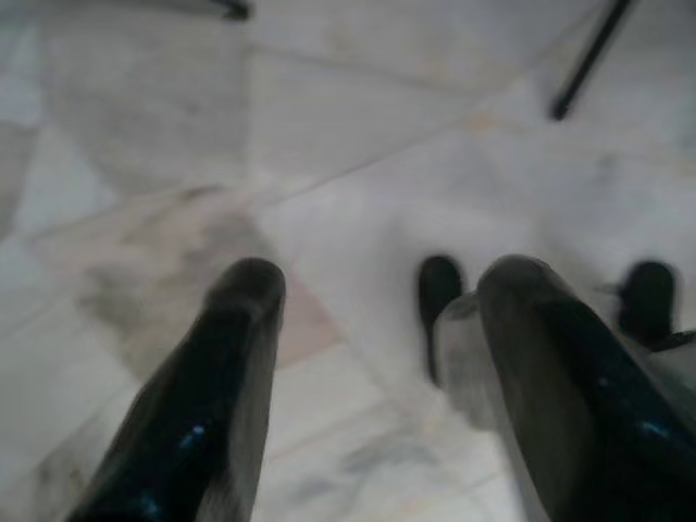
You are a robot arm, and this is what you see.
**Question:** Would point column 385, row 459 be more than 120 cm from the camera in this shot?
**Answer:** nope

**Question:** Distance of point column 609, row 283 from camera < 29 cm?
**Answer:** nope

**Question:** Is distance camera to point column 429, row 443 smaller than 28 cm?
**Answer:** nope

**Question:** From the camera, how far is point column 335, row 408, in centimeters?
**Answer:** about 65.5 cm

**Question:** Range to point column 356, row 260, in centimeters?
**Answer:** about 63.3 cm

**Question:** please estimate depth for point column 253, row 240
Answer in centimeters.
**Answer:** about 64.2 cm

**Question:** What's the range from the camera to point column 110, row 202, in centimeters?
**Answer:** about 65.8 cm

